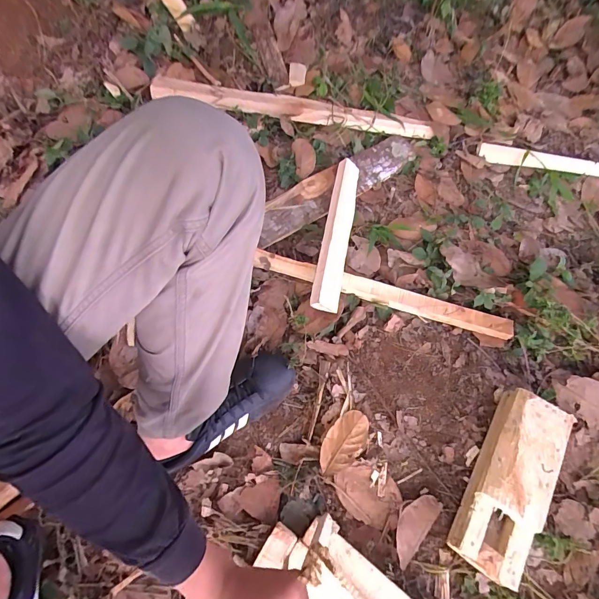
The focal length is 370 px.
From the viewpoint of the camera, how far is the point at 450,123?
831mm

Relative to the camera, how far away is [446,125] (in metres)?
0.829

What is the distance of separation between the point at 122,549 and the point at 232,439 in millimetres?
285

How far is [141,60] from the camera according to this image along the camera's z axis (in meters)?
0.797

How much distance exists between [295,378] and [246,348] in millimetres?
103

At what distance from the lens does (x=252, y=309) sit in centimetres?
69.3

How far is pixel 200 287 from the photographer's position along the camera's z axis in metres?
0.360

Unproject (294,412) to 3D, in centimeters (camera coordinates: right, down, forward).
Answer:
(-0.6, 19.2, 64.7)

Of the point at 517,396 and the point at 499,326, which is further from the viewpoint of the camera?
the point at 499,326

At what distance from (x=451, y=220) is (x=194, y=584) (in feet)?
2.382

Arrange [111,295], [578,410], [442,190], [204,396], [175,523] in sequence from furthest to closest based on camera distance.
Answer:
[442,190]
[578,410]
[204,396]
[175,523]
[111,295]

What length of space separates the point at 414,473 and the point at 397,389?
0.136 meters

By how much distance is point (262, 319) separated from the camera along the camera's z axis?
0.684 metres

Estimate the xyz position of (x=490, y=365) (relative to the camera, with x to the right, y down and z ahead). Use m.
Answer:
(0.359, 0.122, 0.667)

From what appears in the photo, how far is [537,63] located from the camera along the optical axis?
887mm

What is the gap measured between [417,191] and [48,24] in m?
0.848

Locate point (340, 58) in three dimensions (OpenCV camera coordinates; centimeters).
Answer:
(10.5, -61.1, 88.1)

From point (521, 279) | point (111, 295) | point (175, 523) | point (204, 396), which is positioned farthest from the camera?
point (521, 279)

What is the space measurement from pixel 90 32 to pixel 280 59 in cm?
40.9

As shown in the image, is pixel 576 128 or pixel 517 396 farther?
pixel 576 128

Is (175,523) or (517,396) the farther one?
(517,396)

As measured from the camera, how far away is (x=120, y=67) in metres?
0.799

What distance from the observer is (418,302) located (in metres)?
0.678
